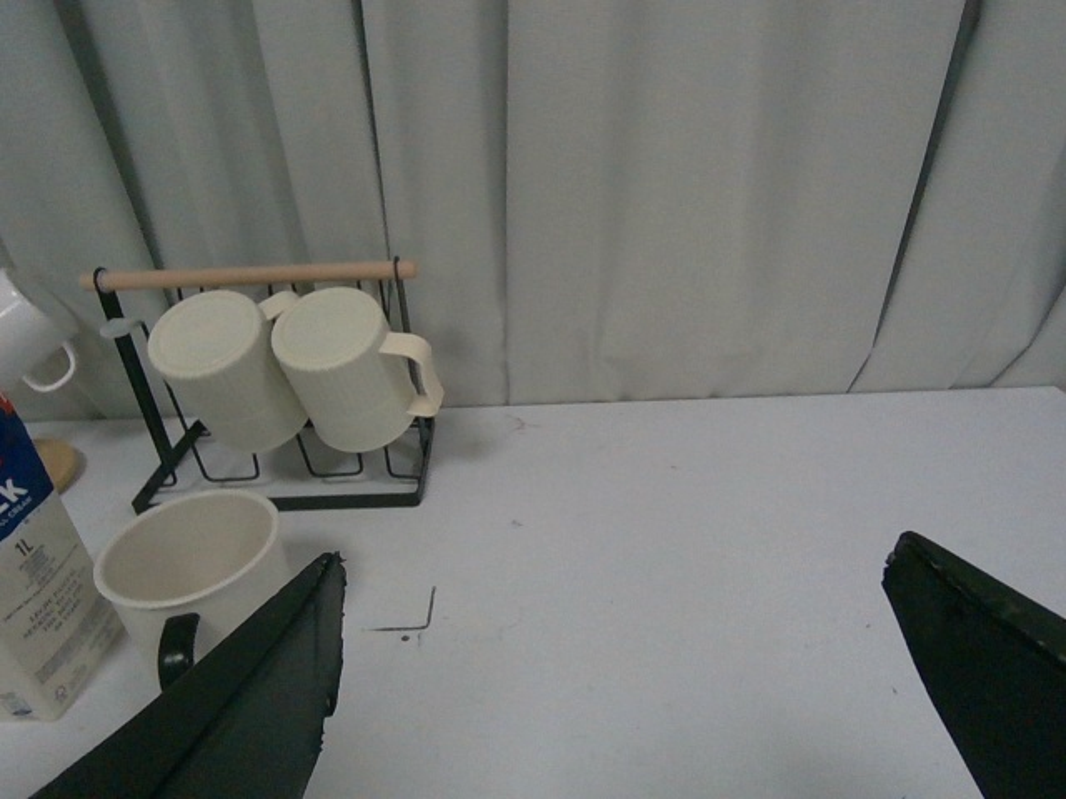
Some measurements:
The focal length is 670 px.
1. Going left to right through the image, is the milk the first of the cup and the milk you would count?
Yes.
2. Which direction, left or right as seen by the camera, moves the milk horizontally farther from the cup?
Left.
